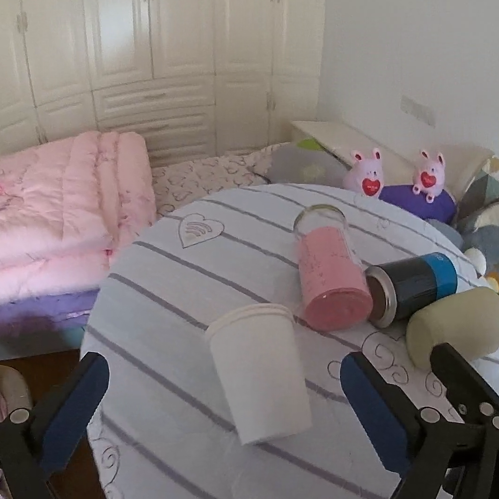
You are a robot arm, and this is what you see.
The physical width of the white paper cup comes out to 0.061 m.
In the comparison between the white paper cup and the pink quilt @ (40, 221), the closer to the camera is the white paper cup.
